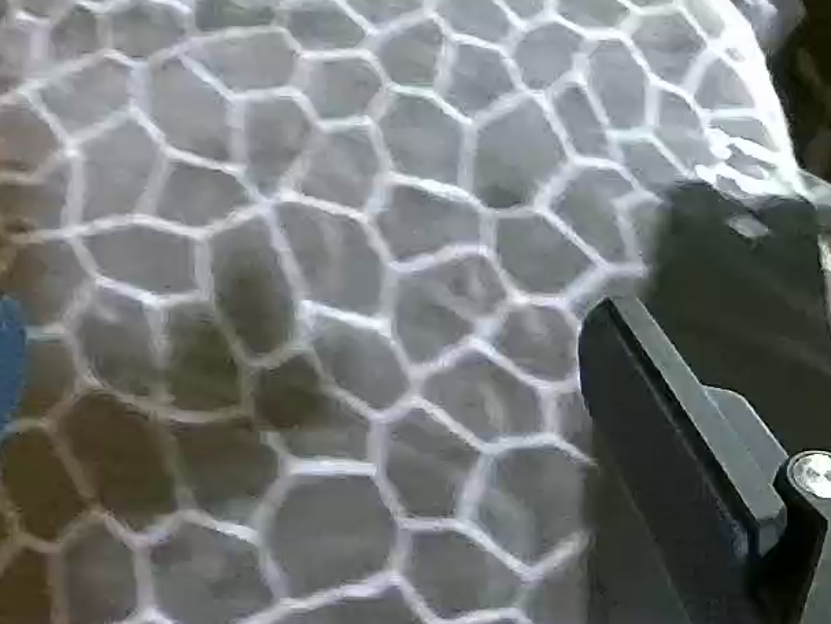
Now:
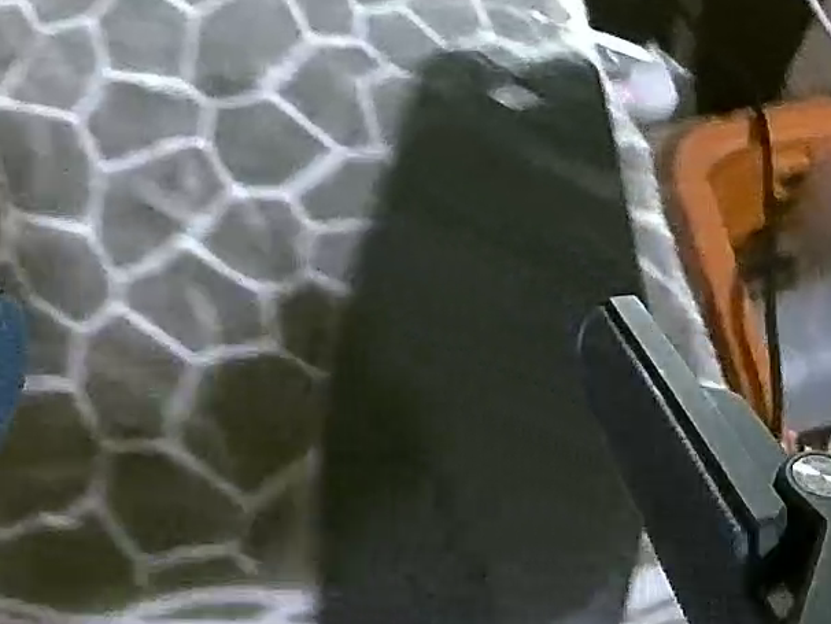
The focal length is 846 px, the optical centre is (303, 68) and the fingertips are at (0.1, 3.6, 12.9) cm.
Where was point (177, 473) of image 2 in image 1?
[469, 548]
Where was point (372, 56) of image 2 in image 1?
[627, 180]
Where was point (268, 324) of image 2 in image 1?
[550, 418]
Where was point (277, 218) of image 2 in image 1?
[554, 324]
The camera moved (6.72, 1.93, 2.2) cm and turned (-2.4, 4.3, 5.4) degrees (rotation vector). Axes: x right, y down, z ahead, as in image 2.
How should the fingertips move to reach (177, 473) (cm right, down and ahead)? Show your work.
Match in image 1: (469, 548)
Lens distortion: too large to triangulate
Estimated depth ≈ 17.3 cm
Right of the camera ≈ -2.8 cm
Down from the camera ≈ 9.1 cm
Offset = (right, down, depth) - fingertips = (-2.8, 9.1, 17.3) - (0.1, 3.6, 12.9) = (-2.9, 5.5, 4.4) cm
Between the fingers? no
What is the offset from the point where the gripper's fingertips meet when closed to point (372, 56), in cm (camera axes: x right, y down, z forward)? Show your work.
Match in image 1: (627, 180)
Lens distortion: too large to triangulate
Estimated depth ≈ 24.3 cm
Right of the camera = (x - centre x) · depth / focal length = (372 - 303) · 24.3 / 846 = 2.0 cm
Down from the camera = (y - centre y) · depth / focal length = (56 - 68) · 24.3 / 846 = -0.3 cm
Offset = (right, down, depth) - fingertips = (2.0, -0.3, 24.3) - (0.1, 3.6, 12.9) = (1.9, -3.9, 11.4) cm
Between the fingers? no
